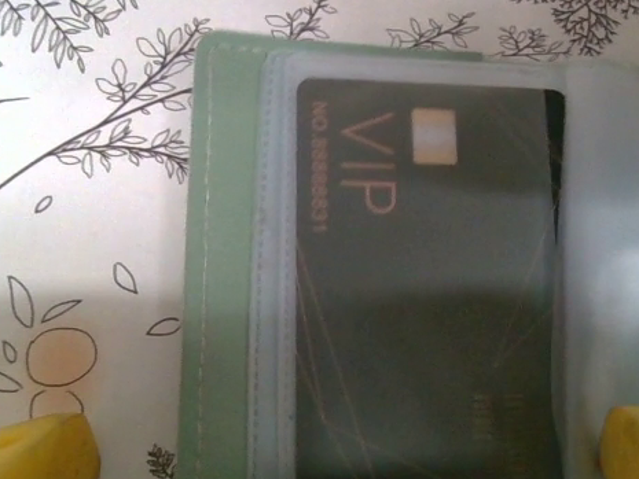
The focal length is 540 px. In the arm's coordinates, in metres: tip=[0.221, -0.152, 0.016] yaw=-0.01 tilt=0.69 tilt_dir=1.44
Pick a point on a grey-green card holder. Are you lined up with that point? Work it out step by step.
Grey-green card holder: pixel (219, 321)
Spot straight below the gripper: (346, 435)
Error right in the image ≈ -0.022 m
Error up in the image ≈ 0.020 m
Image right, in the arm's axes = (cos(yaw), sin(yaw)) = (cos(-0.01), sin(-0.01)) = (1.000, -0.010)
Image up, in the arm's axes = (-sin(yaw), cos(yaw)) = (0.010, 1.000)
Move = error right * image right + error up * image up = -0.022 * (1.000, -0.010) + 0.020 * (0.010, 1.000) = (-0.022, 0.020) m
New position = tip + move = (0.221, -0.152) + (-0.022, 0.020) = (0.199, -0.132) m
Distance to move = sqrt((-0.022)^2 + 0.020^2) = 0.030 m
Lined up (within 0.02 m)? 0.030 >= 0.02, so no
